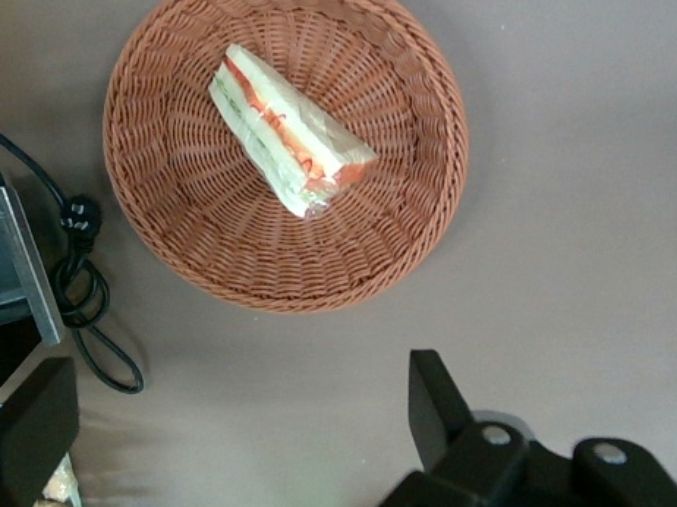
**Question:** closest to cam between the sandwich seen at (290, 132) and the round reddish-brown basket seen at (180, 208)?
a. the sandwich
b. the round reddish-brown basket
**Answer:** a

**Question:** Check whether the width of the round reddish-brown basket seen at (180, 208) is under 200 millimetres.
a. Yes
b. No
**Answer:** b

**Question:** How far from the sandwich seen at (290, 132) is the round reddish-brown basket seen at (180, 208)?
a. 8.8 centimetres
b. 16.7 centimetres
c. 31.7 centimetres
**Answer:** b

